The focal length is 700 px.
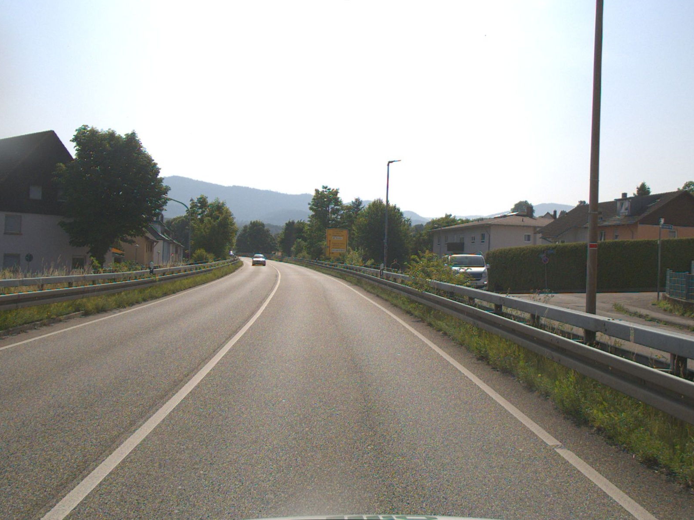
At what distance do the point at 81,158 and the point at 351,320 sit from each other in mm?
45471

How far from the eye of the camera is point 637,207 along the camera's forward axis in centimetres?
6527

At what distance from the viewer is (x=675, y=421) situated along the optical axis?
5.95 meters

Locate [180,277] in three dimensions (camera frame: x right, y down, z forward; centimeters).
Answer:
(-754, 79, 3172)

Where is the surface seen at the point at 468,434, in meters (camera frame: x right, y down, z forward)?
(1.07, 1.46, 6.16)

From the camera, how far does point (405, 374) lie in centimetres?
915

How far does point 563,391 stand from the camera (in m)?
7.10

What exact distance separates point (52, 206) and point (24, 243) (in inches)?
147

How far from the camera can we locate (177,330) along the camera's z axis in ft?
47.0

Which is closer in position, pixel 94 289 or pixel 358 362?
pixel 358 362

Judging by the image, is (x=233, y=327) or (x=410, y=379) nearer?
(x=410, y=379)

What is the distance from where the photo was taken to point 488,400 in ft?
24.7

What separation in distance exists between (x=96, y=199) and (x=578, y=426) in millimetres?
54587

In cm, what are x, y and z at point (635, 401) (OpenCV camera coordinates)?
(263, 123, 642)

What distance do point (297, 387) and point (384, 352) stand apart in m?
3.11

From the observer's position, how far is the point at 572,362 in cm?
755

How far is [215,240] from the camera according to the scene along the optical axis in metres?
71.2

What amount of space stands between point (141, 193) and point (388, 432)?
5376 centimetres

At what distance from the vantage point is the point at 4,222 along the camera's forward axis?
5528 centimetres

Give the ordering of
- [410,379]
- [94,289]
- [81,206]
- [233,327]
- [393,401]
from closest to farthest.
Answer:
[393,401] < [410,379] < [233,327] < [94,289] < [81,206]

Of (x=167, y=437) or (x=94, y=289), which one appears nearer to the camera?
(x=167, y=437)

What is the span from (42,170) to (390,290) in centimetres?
4313

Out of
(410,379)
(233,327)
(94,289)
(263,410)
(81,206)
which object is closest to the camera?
(263,410)
